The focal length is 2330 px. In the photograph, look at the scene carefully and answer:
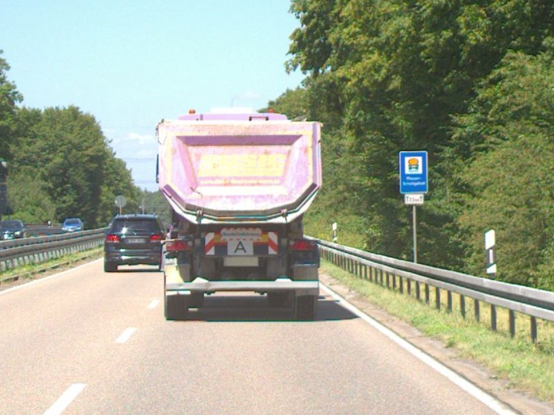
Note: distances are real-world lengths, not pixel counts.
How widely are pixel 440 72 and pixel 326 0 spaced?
16.5 m

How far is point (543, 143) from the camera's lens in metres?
42.5

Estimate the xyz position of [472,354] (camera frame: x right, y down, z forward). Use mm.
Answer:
(2176, 1636, 26003)

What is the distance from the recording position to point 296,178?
114ft

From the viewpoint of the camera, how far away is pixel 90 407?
19.2m

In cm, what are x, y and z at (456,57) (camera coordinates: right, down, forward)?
(418, -348, 5432)

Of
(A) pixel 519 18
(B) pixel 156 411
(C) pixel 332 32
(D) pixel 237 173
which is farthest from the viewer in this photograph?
(C) pixel 332 32

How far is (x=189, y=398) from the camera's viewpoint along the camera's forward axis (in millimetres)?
19968

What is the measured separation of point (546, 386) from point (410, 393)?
1.44 meters

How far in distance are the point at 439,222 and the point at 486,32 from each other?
13338mm

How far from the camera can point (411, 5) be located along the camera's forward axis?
57.3 m

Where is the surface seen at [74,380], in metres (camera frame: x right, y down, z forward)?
(-1.95, 1.64, 22.27)

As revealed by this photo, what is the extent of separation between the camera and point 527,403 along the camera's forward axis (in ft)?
63.6

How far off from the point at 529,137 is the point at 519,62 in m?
3.01

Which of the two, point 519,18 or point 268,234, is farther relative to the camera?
point 519,18

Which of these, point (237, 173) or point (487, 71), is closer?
point (237, 173)

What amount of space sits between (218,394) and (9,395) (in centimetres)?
182

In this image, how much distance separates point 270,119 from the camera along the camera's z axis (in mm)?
42429

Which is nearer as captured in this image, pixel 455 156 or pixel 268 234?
pixel 268 234

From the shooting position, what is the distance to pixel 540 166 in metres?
40.7

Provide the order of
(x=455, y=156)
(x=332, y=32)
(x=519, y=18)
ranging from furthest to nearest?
1. (x=332, y=32)
2. (x=455, y=156)
3. (x=519, y=18)

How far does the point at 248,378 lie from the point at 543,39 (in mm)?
27833

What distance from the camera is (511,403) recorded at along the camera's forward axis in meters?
19.3
